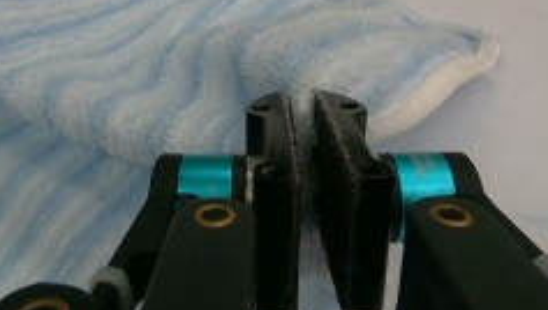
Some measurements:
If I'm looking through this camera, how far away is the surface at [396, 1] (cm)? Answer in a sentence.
The surface at [396, 1] sits about 19.7 centimetres away.
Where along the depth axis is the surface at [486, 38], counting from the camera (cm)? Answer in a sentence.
The depth is 18.0 centimetres.
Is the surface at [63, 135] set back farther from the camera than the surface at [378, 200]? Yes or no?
yes
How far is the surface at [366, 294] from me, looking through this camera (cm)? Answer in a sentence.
The camera is 8.2 centimetres from the surface at [366, 294].
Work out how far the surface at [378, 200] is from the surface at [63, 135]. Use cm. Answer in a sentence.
I get 13.6 centimetres.
